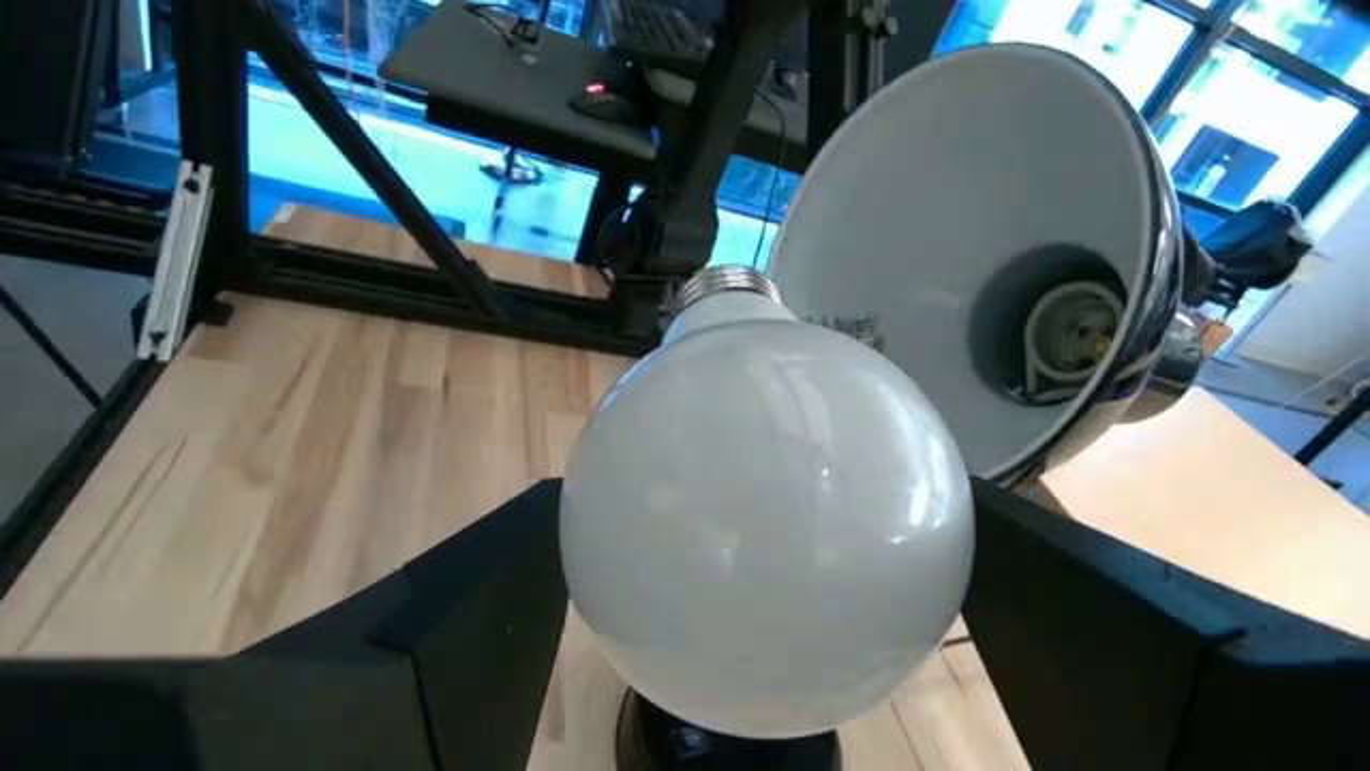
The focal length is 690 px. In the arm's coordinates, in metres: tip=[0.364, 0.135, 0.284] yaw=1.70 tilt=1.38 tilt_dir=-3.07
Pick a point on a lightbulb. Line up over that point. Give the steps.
Lightbulb: pixel (767, 527)
Spot straight below the gripper: (765, 507)
Gap right in the picture: about -0.008 m
Gap up in the picture: about -0.024 m
Picture right, in the arm's axes = (cos(yaw), sin(yaw)) = (cos(1.70), sin(1.70)) = (-0.129, 0.992)
Picture up, in the arm's axes = (-sin(yaw), cos(yaw)) = (-0.992, -0.129)
Move = gap right * picture right + gap up * picture up = -0.008 * (-0.129, 0.992) + (-0.024) * (-0.992, -0.129) = (0.025, -0.005) m
Target = tip + move = (0.364, 0.135) + (0.025, -0.005) = (0.389, 0.130) m
Length of the move = sqrt(0.025^2 + (-0.005)^2) = 0.025 m
Lined up before the move (within 0.02 m)? 0.025 >= 0.02, so no
